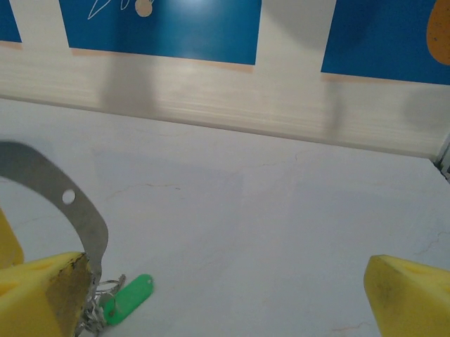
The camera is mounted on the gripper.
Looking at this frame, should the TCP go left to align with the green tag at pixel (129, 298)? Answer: Yes.
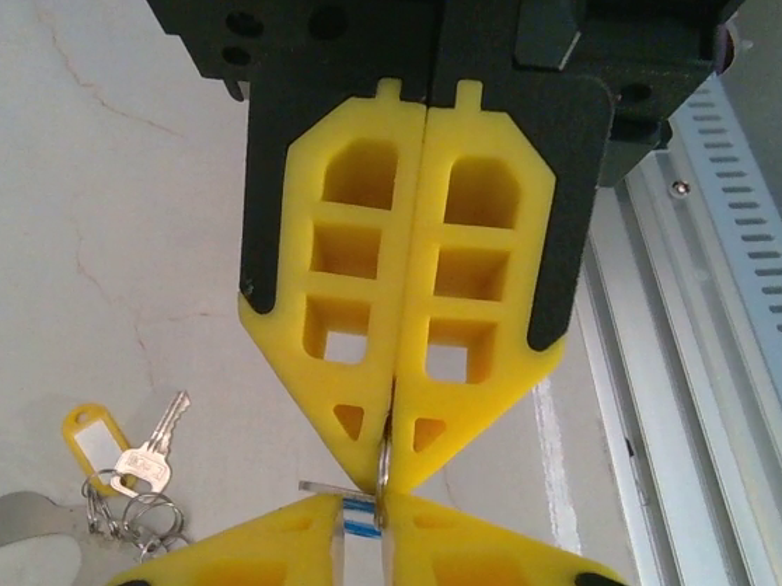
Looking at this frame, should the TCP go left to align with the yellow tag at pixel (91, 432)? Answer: Yes.
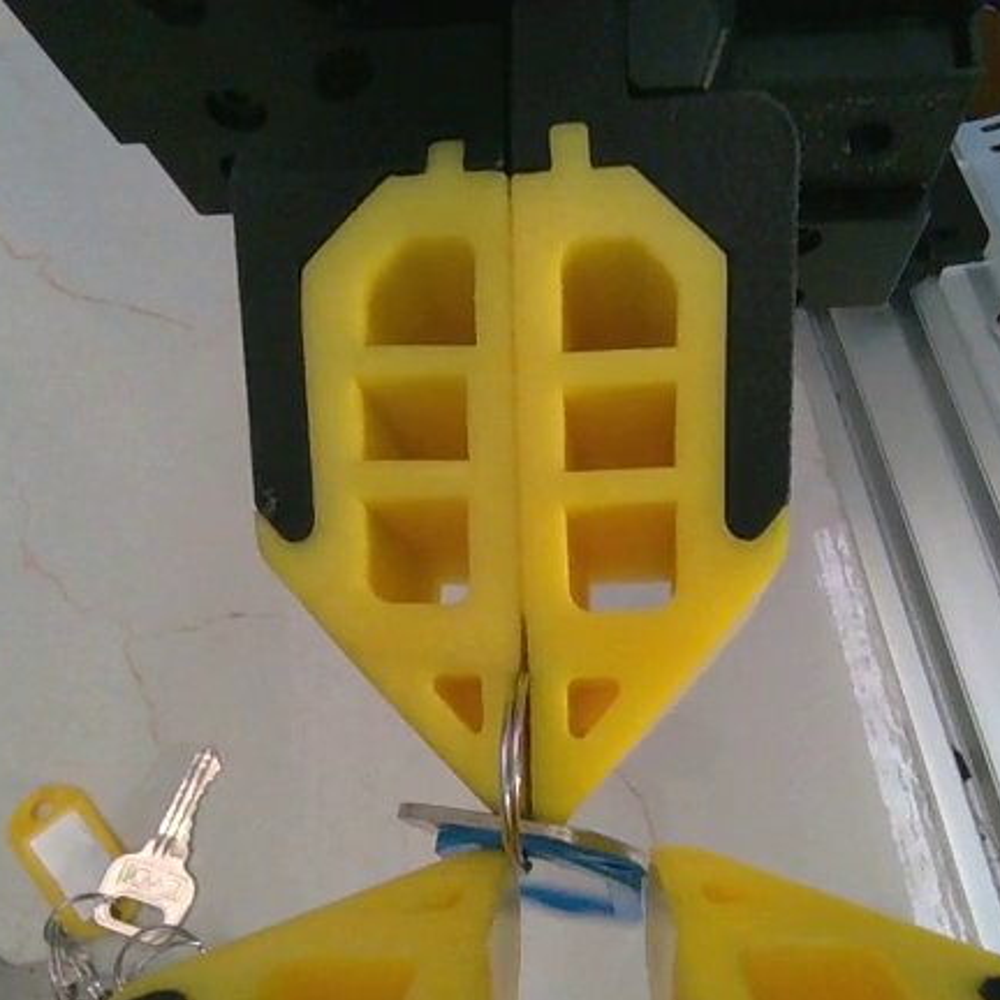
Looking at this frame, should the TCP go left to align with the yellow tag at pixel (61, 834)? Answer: Yes.
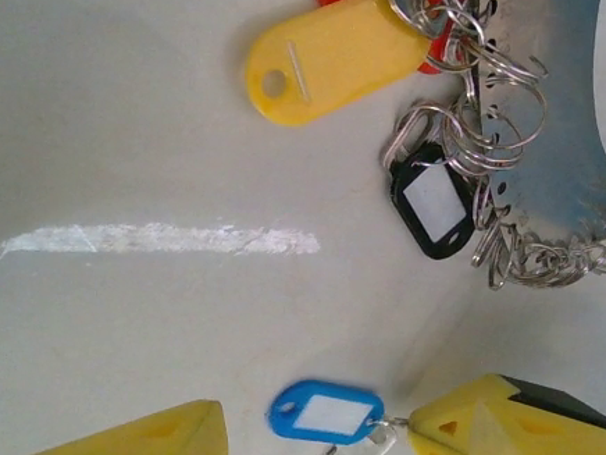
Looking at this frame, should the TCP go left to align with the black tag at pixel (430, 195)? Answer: No.
